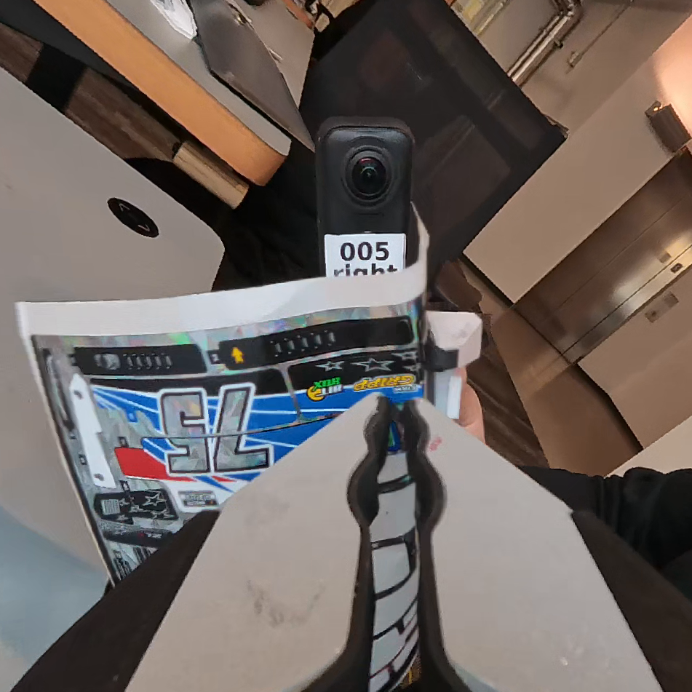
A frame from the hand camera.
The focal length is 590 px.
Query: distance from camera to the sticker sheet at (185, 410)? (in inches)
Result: 6.0 inches
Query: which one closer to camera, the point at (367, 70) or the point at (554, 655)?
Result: the point at (554, 655)
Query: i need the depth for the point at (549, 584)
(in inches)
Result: 2.9 inches
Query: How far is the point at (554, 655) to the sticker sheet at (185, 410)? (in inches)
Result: 4.4 inches
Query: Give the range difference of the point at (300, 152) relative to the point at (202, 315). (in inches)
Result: 40.5 inches
